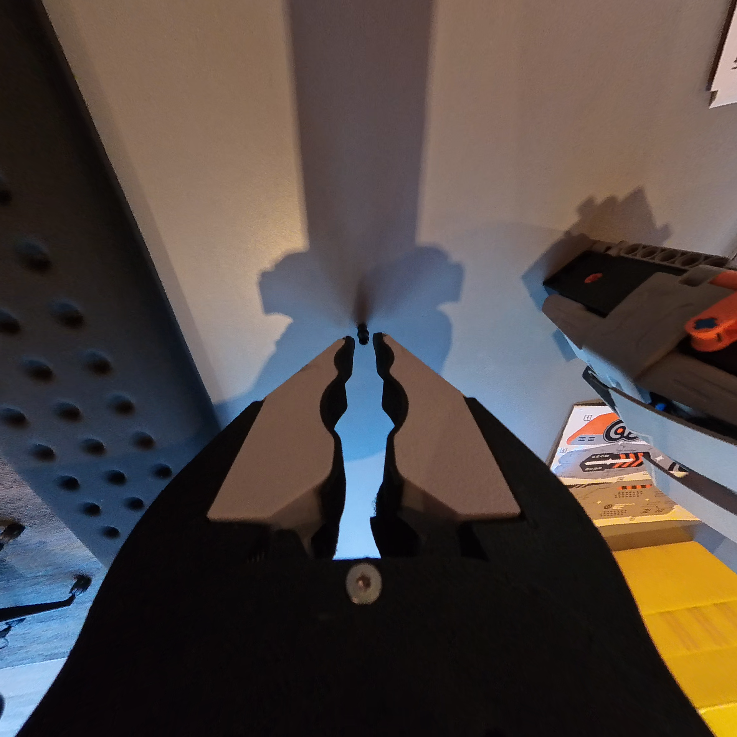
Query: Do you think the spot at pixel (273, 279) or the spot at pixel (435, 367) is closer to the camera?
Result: The spot at pixel (273, 279).
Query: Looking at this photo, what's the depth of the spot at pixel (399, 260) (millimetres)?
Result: 143 mm.
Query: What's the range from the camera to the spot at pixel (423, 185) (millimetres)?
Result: 130 mm.
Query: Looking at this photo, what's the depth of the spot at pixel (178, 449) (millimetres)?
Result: 158 mm.
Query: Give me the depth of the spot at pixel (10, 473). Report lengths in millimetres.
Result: 1027 mm.
